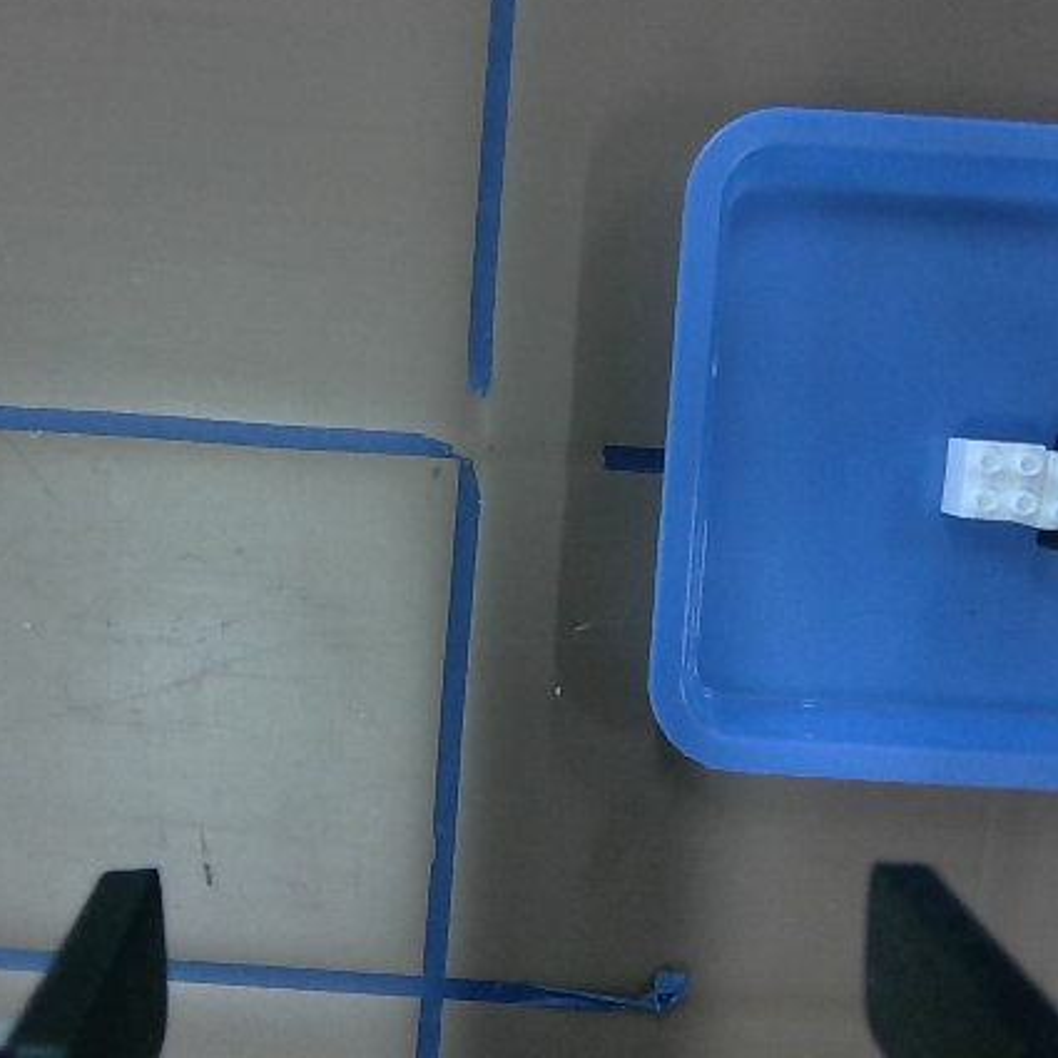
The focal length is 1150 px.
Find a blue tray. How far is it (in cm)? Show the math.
Location: (822, 611)
Opposite edges: (932, 782), (971, 121)
Size in the image = sqrt((971 - 932)**2 + (782 - 121)**2) = 662 px
Real size ~ 26.5 cm
Depth = focal length * real size / size in the image = 1150 * 26.5 / 662 = 46.0 cm
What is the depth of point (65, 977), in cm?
11.8
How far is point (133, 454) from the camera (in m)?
0.496
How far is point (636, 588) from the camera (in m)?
0.498
